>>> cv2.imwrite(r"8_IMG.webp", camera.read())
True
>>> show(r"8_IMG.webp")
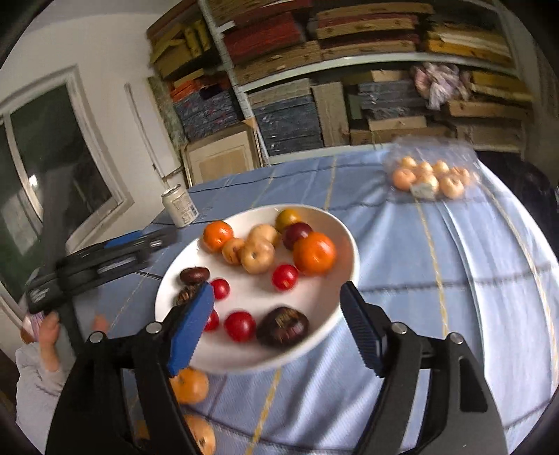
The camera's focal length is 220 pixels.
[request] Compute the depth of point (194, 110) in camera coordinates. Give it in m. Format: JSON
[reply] {"answer_m": 1.353}
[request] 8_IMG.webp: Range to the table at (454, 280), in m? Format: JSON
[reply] {"answer_m": 0.166}
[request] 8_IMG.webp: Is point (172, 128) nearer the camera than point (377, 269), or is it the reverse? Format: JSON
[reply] {"answer": "point (377, 269)"}
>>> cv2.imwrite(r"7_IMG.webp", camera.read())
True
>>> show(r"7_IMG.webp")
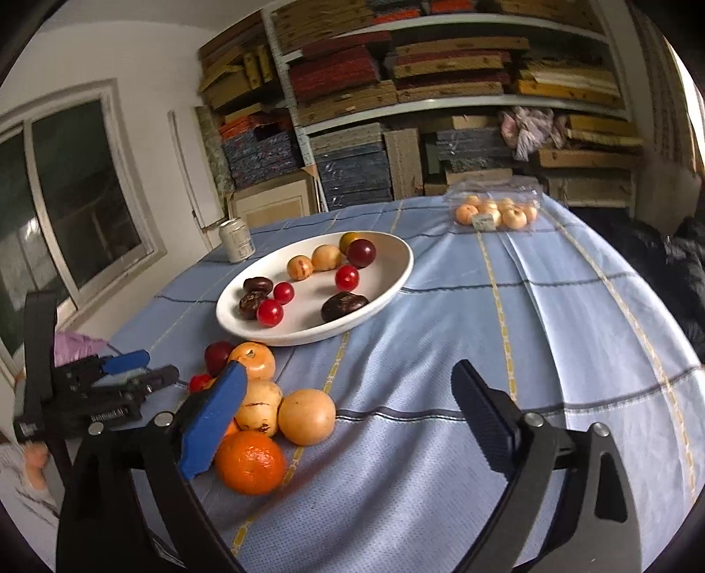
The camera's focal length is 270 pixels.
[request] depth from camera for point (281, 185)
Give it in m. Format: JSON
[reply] {"answer_m": 1.418}
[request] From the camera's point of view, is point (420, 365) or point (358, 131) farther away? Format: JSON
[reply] {"answer": "point (358, 131)"}
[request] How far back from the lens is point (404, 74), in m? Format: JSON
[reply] {"answer_m": 0.953}
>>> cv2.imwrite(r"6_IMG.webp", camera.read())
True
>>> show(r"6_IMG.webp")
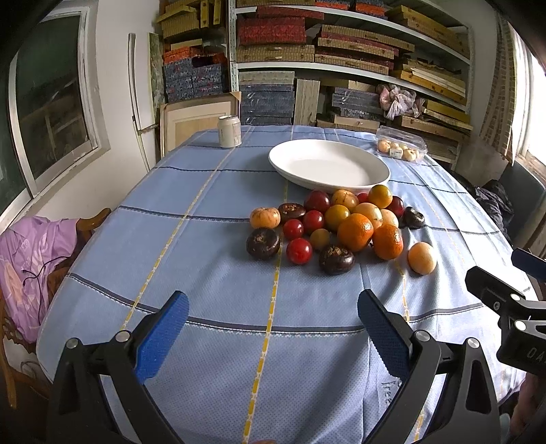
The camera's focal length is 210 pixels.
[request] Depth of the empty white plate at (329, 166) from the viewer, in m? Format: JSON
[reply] {"answer_m": 0.438}
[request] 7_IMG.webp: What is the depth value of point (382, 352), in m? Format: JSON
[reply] {"answer_m": 0.237}
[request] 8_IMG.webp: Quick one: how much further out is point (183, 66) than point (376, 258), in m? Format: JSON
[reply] {"answer_m": 0.891}
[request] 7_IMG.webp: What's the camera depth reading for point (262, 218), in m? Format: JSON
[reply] {"answer_m": 1.511}
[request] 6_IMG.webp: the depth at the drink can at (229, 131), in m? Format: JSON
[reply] {"answer_m": 0.512}
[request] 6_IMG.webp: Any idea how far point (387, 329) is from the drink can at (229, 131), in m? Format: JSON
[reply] {"answer_m": 0.565}
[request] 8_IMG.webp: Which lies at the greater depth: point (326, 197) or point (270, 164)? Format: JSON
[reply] {"answer": "point (270, 164)"}
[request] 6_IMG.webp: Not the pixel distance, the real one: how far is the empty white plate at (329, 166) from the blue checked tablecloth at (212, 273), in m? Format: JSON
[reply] {"answer_m": 0.342}
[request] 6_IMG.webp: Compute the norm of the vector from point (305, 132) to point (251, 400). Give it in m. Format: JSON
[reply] {"answer_m": 0.736}
